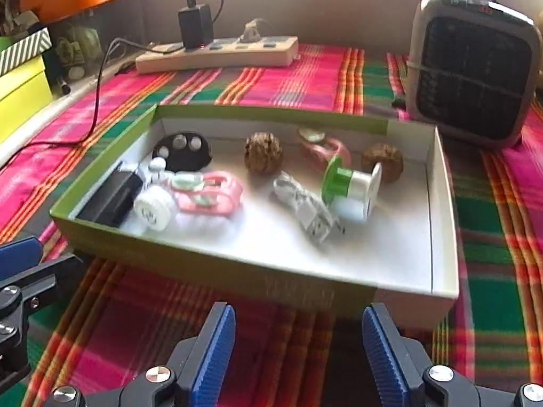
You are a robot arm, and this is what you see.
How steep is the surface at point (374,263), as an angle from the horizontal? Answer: 2°
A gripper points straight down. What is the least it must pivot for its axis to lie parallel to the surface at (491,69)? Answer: 6°
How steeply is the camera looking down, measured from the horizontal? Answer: 43°
